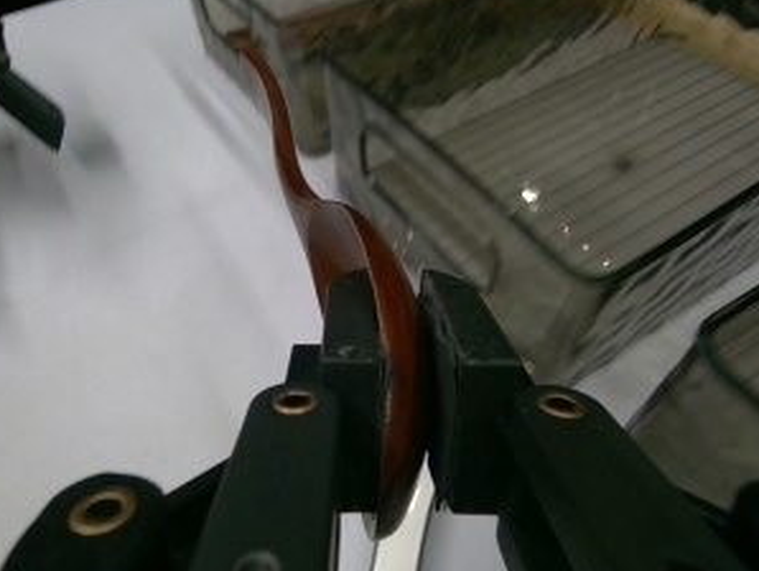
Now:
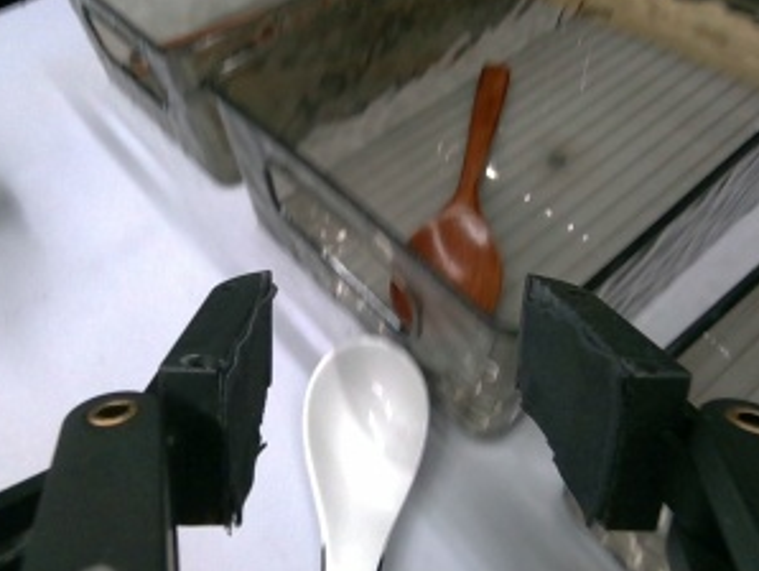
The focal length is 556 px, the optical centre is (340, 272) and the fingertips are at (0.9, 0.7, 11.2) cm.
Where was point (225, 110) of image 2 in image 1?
[331, 79]
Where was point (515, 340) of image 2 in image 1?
[593, 287]
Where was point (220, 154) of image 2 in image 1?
[309, 126]
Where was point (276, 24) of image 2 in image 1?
[380, 10]
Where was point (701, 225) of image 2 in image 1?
out of view
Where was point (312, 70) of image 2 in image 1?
[406, 55]
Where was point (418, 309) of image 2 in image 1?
[496, 265]
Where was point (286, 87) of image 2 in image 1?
[382, 68]
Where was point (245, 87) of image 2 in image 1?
[349, 62]
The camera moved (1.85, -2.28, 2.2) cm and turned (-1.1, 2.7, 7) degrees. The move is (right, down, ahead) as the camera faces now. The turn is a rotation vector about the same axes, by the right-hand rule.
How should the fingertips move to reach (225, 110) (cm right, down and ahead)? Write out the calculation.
In image 1: (331, 79)
Lens distortion: small
Corrected for the turn = (331, 79) rotated by (1.1, -2.7, -7) degrees = (280, 71)
Shift in x = 280 − 225 = 55 px
Pixels from centre = 280 − 340 = -60 px
Depth = (focal length × move right − pixels from centre × move ahead) ÷ shift = (556 × 1.85 − (-60) × 2.2) ÷ 55 = (1028.6 − (-132)) ÷ 55 = 1160.6 ÷ 55 = 21.1 cm
Right of the camera = (x − centre x) × depth ÷ focal length = (225 − 340) × 21.1 ÷ 556 = -4.4 cm
Down from the camera = (y − centre y) × depth ÷ focal length = (110 − 272) × 21.1 ÷ 556 = -6.1 cm
From the fingertips = (right, down, depth) − fingertips = (-4.4, -6.1, 21.1) − (0.9, 0.7, 11.2) = (-5.3, -6.8, 9.9) cm
Is that point where the fingertips would close? no
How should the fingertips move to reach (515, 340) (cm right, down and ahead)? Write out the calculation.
In image 1: (593, 287)
Lens distortion: small
Corrected for the turn = (593, 287) rotated by (1.1, -2.7, -7) degrees = (561, 247)
Shift in y = 247 − 340 = -93 px
Pixels from centre = 247 − 272 = -25 px
Depth = (focal length × move down − pixels from centre × move ahead) ÷ shift = (556 × (-2.28) − (-25) × 2.2) ÷ (-93) = (-1267.68 − (-55)) ÷ (-93) = -1212.68 ÷ (-93) = 13.0 cm
Right of the camera = (x − centre x) × depth ÷ focal length = (515 − 340) × 13.0 ÷ 556 = 4.1 cm
Down from the camera = (y − centre y) × depth ÷ focal length = (340 − 272) × 13.0 ÷ 556 = 1.6 cm
From the fingertips = (right, down, depth) − fingertips = (4.1, 1.6, 13.0) − (0.9, 0.7, 11.2) = (3.2, 0.9, 1.8) cm
Is that point where the fingertips would close? maybe
